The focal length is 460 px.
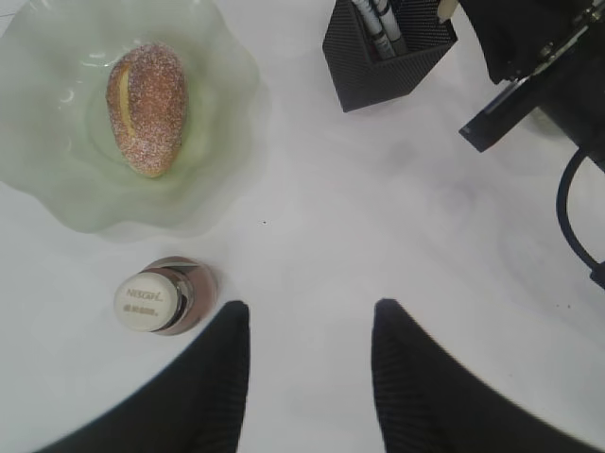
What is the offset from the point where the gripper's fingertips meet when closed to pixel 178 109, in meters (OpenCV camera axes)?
(-0.105, -0.115, 0.262)

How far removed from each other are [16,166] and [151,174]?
0.329 ft

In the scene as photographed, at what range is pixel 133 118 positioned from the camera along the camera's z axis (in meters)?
0.371

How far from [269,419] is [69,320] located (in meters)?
0.194

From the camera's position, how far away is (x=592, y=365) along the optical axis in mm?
449

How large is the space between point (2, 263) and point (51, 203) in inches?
3.55

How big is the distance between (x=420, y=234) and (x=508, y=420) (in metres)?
0.389

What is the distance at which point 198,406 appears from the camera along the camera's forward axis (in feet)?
0.239

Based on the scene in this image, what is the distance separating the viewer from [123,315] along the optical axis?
251 millimetres

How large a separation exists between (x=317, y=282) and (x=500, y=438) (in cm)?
37.0

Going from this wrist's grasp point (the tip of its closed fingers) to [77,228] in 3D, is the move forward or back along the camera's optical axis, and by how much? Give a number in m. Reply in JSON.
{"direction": "forward", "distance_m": 0.246}

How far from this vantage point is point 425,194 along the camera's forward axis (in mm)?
454

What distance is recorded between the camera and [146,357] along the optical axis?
16.01 inches

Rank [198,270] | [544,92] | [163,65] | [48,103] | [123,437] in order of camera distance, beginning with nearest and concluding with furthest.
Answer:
[123,437] → [544,92] → [198,270] → [163,65] → [48,103]

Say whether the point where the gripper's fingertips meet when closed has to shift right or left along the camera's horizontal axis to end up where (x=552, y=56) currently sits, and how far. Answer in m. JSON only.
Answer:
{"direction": "right", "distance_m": 0.123}

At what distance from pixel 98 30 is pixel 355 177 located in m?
0.267

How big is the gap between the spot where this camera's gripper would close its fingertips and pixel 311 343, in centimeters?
31.5

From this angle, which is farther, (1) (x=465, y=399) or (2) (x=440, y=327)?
(2) (x=440, y=327)

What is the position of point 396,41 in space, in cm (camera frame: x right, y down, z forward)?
(8.2, -14.9, 41.1)

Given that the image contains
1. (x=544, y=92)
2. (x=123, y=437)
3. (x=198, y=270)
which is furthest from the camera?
(x=198, y=270)

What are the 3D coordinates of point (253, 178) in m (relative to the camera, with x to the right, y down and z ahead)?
(-0.047, -0.031, 0.439)

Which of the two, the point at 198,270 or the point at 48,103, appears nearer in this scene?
the point at 198,270

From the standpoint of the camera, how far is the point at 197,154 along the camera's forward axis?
43.1 cm

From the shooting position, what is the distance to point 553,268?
45.8 centimetres

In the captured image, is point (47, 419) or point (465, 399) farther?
point (47, 419)

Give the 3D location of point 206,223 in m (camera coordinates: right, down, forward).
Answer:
(-0.089, 0.011, 0.428)

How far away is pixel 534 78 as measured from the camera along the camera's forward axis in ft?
0.808
